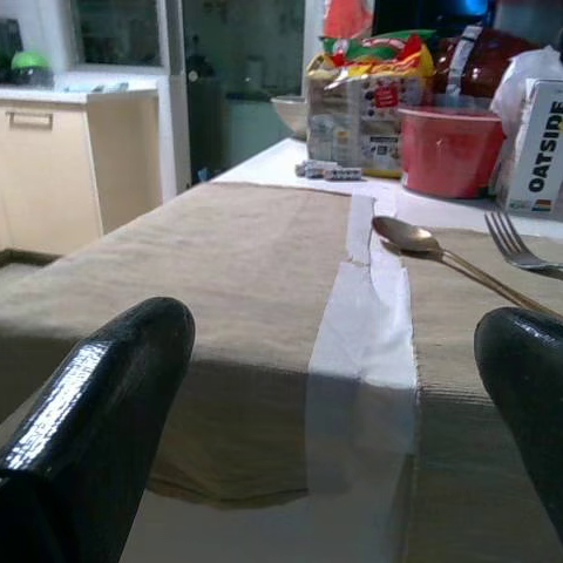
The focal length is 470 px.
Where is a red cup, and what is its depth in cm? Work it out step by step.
Location: (450, 146)
Edges: (400, 152), (497, 152)
Span in the image = 497 - 400 = 97 px
Real span ~ 10.0 cm
Distance = focal length * real span / span in the image = 470 * 10.0 / 97 = 48.5 cm
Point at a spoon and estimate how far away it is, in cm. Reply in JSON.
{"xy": [416, 241], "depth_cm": 33.7}
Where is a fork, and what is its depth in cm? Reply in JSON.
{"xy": [504, 235], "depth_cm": 37.5}
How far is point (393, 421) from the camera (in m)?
0.196
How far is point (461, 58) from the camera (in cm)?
54.3
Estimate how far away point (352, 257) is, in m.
0.320
